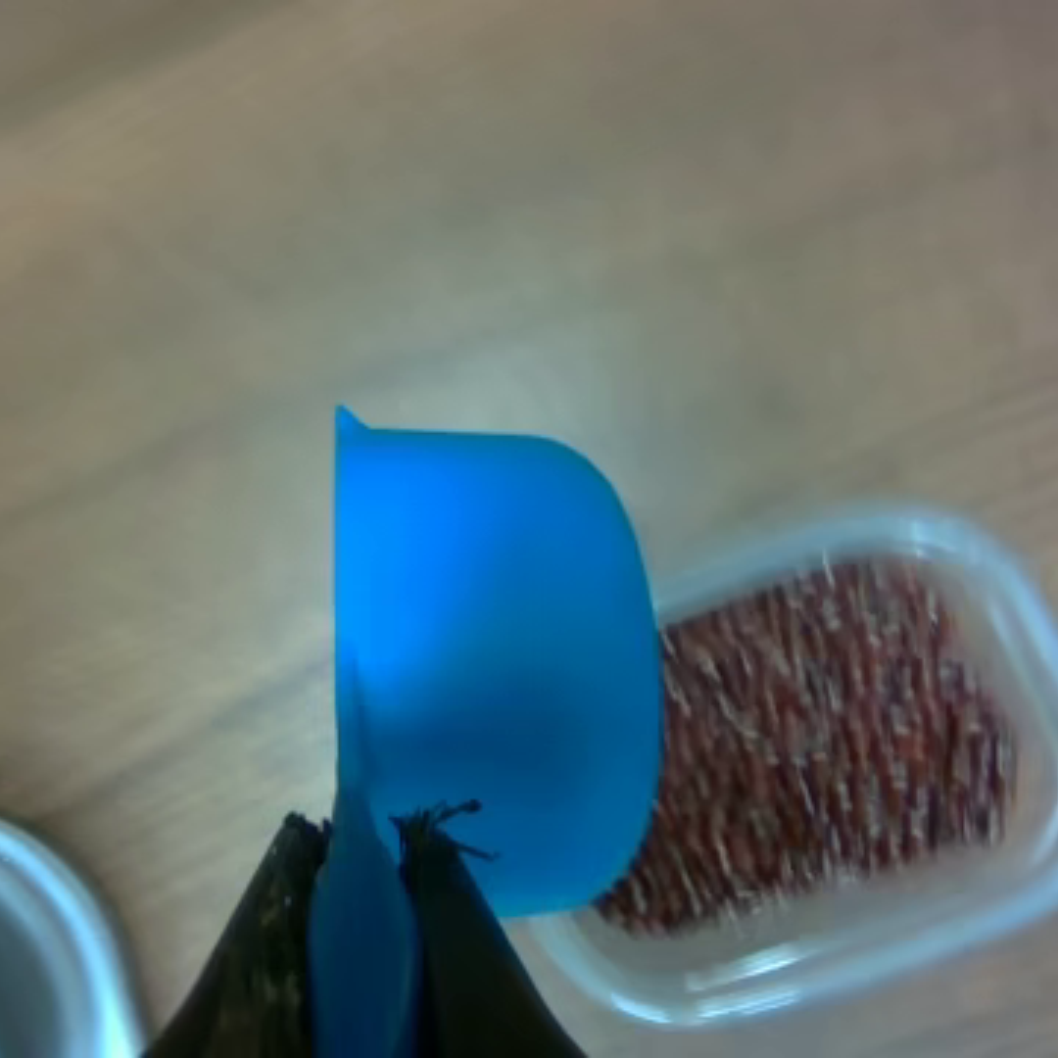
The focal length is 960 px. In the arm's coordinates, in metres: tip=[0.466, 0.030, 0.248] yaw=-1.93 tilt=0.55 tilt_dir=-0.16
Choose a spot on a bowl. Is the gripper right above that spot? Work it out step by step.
Bowl: at (853, 936)
Where the gripper would land: (478, 700)
Offset right in the image ≈ 0.106 m
Offset up in the image ≈ -0.061 m
Image right, in the arm's axes = (cos(yaw), sin(yaw)) = (cos(-1.93), sin(-1.93)) = (-0.352, -0.936)
Image up, in the arm's axes = (-sin(yaw), cos(yaw)) = (0.936, -0.352)
Move = offset right × image right + offset up × image up = 0.106 × (-0.352, -0.936) + (-0.061) × (0.936, -0.352) = (-0.094, -0.078) m
New position = tip + move = (0.466, 0.030) + (-0.094, -0.078) = (0.372, -0.048) m
Distance to move = √((-0.094)² + (-0.078)²) = 0.122 m
Lined up (within 0.02 m)? 0.122 ≥ 0.02, so no
